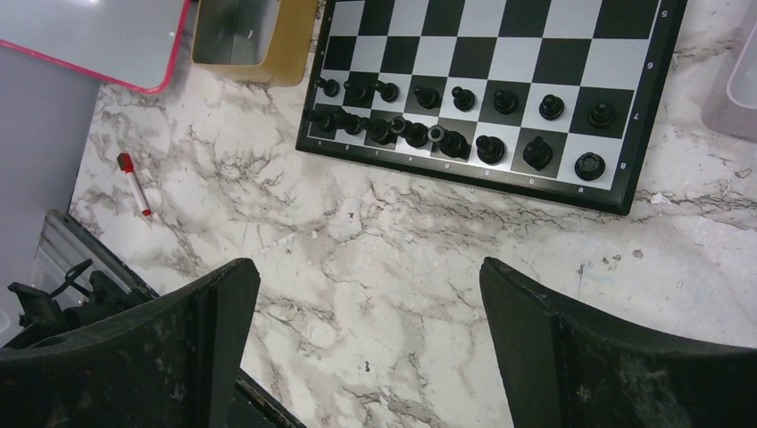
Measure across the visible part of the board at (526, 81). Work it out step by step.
True size ≈ 28.0 cm
Endpoints: (319, 40), (656, 108)
Size in the image = √((656 - 319)² + (108 - 40)²) = 344 px
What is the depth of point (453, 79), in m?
0.300
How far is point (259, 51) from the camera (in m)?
0.416
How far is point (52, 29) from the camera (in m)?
0.426
